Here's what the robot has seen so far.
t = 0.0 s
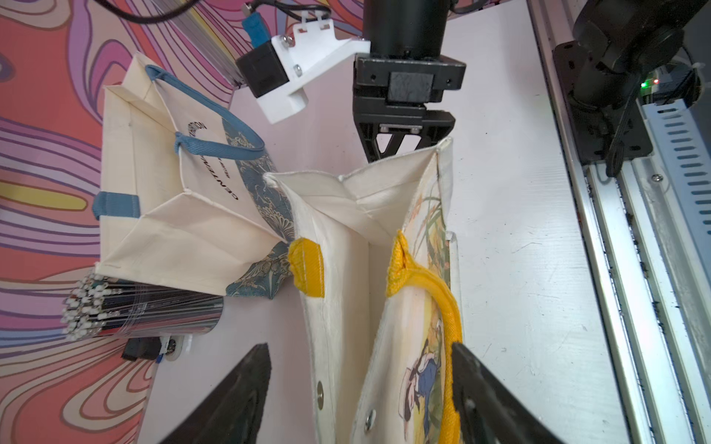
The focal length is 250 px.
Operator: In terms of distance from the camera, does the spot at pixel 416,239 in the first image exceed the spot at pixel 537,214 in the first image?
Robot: No
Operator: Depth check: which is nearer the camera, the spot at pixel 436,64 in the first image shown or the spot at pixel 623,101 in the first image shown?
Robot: The spot at pixel 436,64 in the first image shown
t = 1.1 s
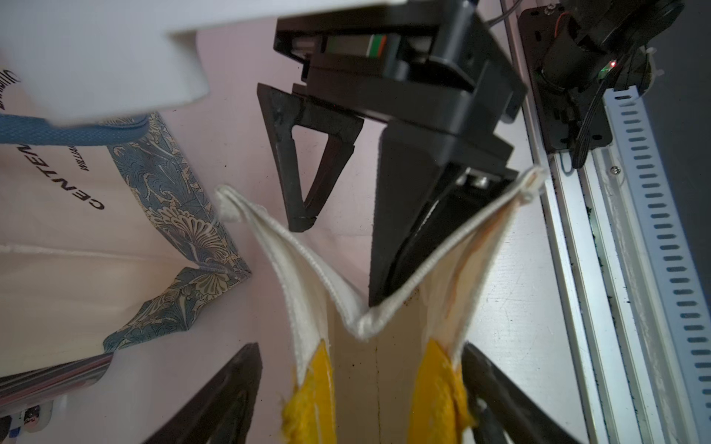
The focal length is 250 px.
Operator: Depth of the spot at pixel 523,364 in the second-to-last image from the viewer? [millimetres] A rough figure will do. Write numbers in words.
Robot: Two hundred ninety-two millimetres
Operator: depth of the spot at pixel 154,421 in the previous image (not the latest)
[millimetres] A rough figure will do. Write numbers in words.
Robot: Four hundred forty-five millimetres
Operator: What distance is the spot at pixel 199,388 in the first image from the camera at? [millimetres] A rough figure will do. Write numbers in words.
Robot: Four hundred thirty-three millimetres
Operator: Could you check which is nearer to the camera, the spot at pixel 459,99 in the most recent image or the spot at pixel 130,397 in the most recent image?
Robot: The spot at pixel 459,99 in the most recent image
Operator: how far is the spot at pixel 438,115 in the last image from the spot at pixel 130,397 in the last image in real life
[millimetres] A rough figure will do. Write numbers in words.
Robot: Four hundred seventy-two millimetres
